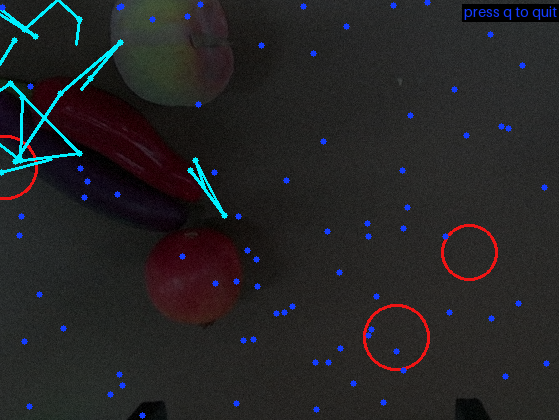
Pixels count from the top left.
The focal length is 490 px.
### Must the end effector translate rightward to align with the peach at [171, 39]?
no

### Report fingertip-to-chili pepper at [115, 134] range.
27.5 centimetres

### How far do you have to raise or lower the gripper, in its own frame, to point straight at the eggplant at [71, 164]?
8.5 centimetres up

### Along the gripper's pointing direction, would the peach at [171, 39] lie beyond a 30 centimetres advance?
no

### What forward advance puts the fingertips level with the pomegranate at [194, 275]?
21.9 centimetres

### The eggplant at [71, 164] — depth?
34.8 centimetres

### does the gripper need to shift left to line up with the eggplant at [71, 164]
yes

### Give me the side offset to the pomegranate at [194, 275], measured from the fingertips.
10.4 centimetres left

